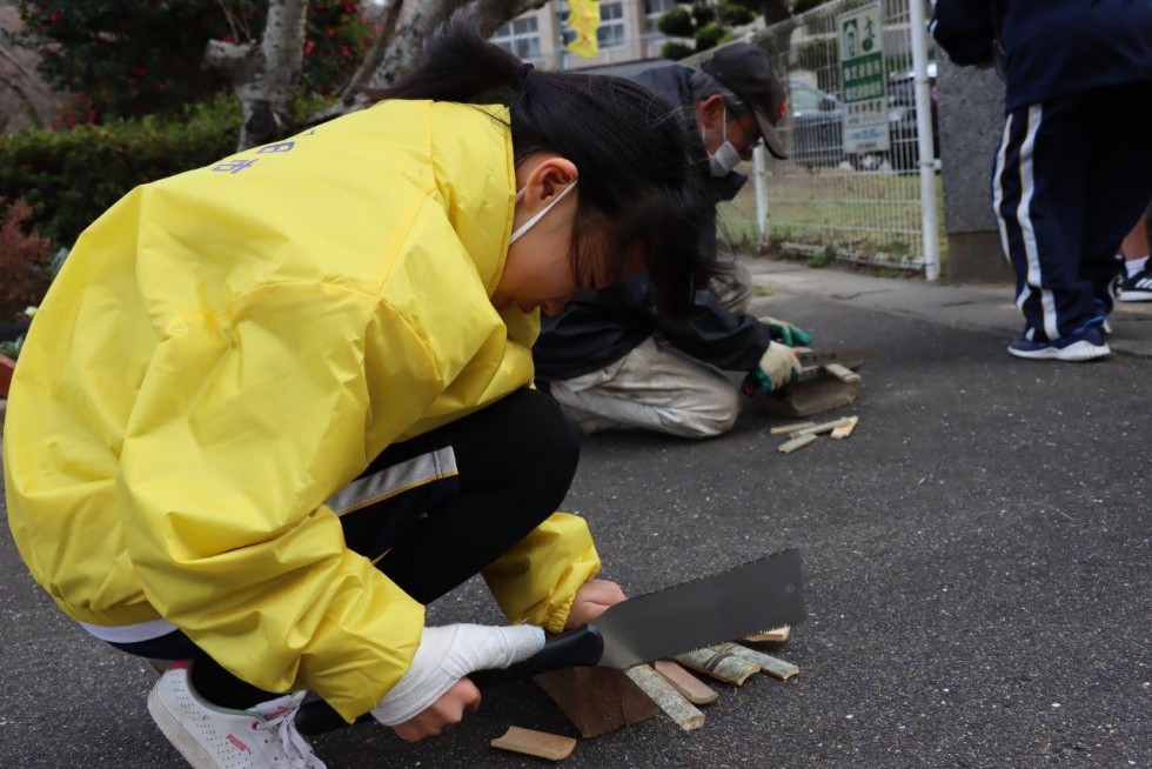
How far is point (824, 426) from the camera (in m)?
3.214
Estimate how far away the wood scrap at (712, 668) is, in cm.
181.8
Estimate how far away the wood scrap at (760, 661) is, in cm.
181.9
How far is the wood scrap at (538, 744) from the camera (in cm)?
165.8
